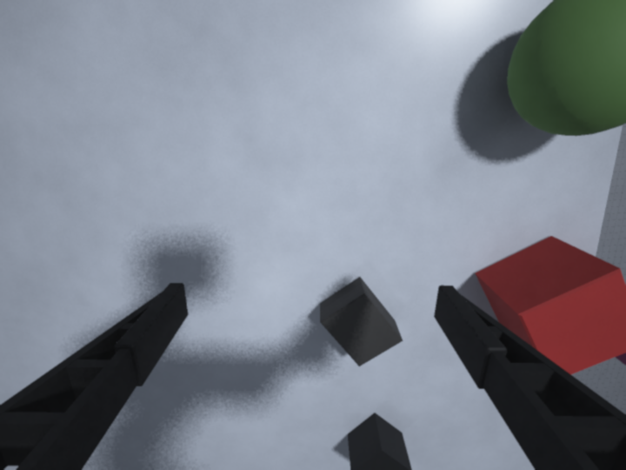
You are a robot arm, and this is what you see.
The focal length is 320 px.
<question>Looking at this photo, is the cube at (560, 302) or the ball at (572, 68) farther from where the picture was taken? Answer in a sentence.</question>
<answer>The cube sits farther back.</answer>
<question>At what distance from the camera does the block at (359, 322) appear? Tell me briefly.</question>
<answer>21.0cm, roughly.</answer>
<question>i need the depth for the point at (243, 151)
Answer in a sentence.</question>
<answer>The point at (243, 151) sits about 20.2cm away.</answer>
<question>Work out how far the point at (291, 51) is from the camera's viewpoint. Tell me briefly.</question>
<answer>About 18.3cm from the camera.</answer>
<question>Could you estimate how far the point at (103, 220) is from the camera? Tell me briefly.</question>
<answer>Somewhere near 21.9cm.</answer>
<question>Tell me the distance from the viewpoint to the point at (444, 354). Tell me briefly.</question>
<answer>Somewhere near 24.7cm.</answer>
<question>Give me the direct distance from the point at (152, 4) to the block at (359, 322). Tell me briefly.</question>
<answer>Best guess: 22.2cm.</answer>
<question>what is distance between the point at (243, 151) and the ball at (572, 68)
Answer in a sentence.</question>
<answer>It comes to 16.7cm.</answer>
